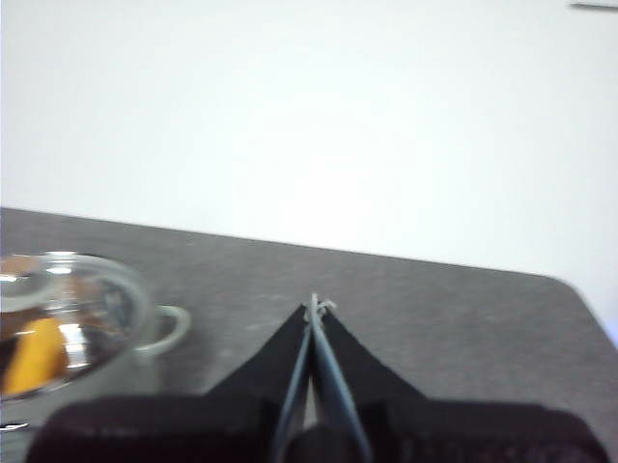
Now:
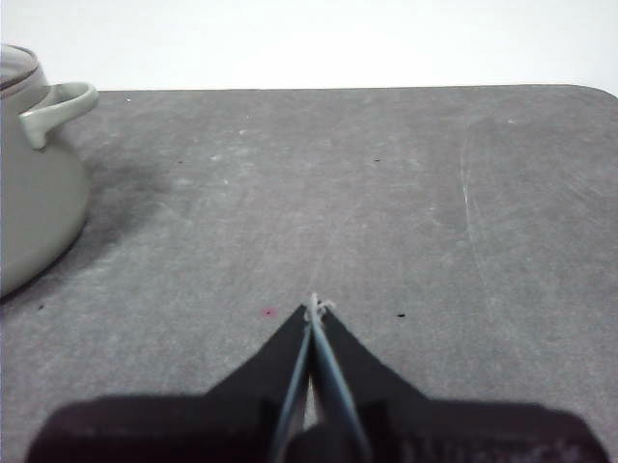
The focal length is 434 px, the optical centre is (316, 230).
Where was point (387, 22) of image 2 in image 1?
[401, 213]
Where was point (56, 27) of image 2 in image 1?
[140, 180]
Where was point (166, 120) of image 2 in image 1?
[216, 274]
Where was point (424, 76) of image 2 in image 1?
[428, 254]
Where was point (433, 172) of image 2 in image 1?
[419, 371]
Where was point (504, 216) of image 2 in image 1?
hidden
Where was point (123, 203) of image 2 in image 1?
[181, 372]
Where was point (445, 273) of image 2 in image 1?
out of view
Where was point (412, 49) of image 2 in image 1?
[420, 234]
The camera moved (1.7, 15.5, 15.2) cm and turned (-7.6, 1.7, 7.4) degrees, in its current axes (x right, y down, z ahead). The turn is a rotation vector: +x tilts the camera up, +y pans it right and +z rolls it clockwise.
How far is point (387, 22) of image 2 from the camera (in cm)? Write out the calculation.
Match in image 1: (401, 213)
Lens distortion: small
Without the rotation = (401, 213) rotated by (7.6, -1.7, -7.4) degrees = (382, 145)
Disparity in y = 145 - 22 = 123 px
Pixels from centre = 145 - 230 = -85 px
Depth = (focal length · move down - pixels from centre · move ahead) / disparity = (434 · 15.5 - (-85) · 15.2) / 123 = (6727 - (-1292)) / 123 = 8019 / 123 = 65.2 cm
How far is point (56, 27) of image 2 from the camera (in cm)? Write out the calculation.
Match in image 1: (140, 180)
Lens distortion: small
Without the rotation = (140, 180) rotated by (7.6, -1.7, -7.4) degrees = (112, 145)
Disparity in y = 145 - 27 = 118 px
Pixels from centre = 145 - 230 = -85 px
Depth = (focal length · move down - pixels from centre · move ahead) / disparity = (434 · 15.5 - (-85) · 15.2) / 118 = (6727 - (-1292)) / 118 = 8019 / 118 = 68.0 cm
